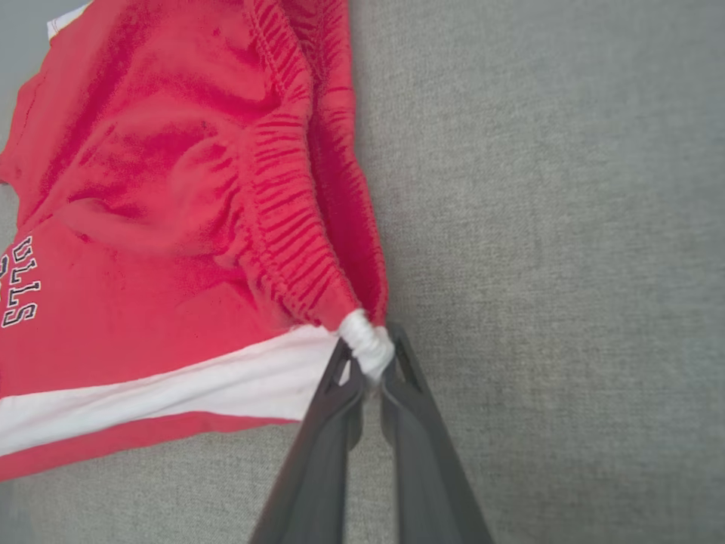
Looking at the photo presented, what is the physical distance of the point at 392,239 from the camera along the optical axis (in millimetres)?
125

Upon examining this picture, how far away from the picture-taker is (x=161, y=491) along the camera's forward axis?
0.482 ft

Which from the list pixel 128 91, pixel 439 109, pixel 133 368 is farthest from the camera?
pixel 128 91

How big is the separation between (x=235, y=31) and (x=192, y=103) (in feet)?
0.11

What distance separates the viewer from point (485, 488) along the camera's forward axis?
0.322ft

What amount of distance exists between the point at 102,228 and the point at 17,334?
76mm

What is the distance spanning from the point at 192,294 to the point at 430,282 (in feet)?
0.30

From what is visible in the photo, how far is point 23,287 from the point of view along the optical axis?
17.7 centimetres

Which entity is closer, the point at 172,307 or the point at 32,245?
the point at 172,307

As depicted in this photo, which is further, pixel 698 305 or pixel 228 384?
pixel 228 384

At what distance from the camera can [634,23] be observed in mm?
110

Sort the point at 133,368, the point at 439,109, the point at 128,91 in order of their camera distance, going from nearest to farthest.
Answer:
the point at 439,109 → the point at 133,368 → the point at 128,91

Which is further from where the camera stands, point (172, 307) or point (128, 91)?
point (128, 91)

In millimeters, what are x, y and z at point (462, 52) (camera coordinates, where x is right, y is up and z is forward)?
(34, 75, 131)

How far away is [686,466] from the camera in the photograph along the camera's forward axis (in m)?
0.08

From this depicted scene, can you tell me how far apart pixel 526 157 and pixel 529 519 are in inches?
4.07

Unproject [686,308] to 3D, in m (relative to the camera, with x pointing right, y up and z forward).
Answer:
(0.081, -0.009, 0.089)

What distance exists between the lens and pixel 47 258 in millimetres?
174

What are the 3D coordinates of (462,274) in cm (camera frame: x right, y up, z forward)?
(3.1, -0.1, 11.3)

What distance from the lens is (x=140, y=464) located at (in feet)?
0.50

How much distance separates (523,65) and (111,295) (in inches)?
7.11

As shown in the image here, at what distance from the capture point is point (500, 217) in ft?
0.37
